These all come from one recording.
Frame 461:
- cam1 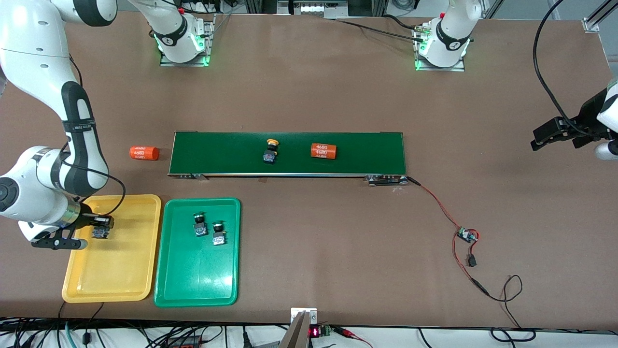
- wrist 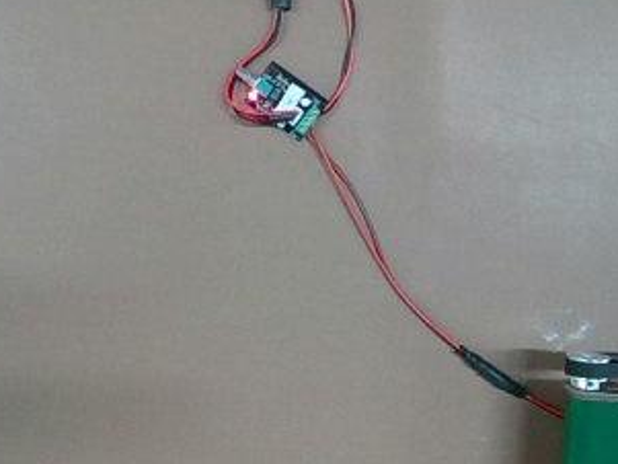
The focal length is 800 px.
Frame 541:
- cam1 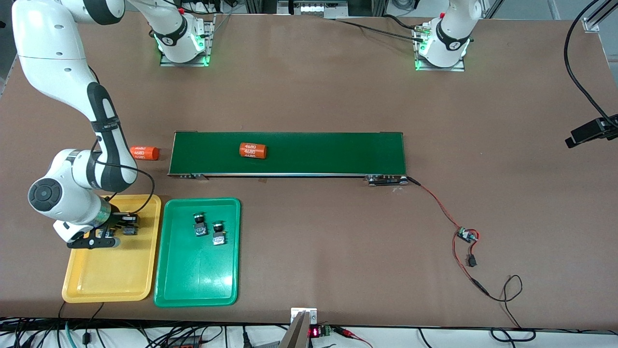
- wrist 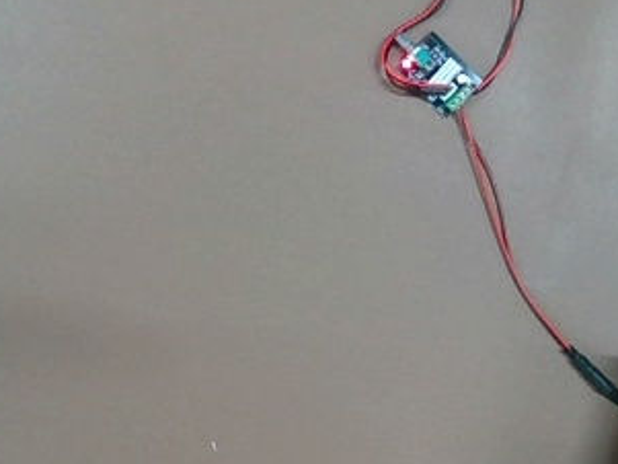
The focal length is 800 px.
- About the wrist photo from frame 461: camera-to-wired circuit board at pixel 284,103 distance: 557 millimetres
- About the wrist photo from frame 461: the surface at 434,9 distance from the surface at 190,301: 271 millimetres
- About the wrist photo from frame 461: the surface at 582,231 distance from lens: 584 millimetres
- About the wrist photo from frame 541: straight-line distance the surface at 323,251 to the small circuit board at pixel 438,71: 147 millimetres
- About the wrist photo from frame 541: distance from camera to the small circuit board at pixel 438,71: 546 millimetres
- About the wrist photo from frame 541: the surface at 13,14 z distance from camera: 539 millimetres
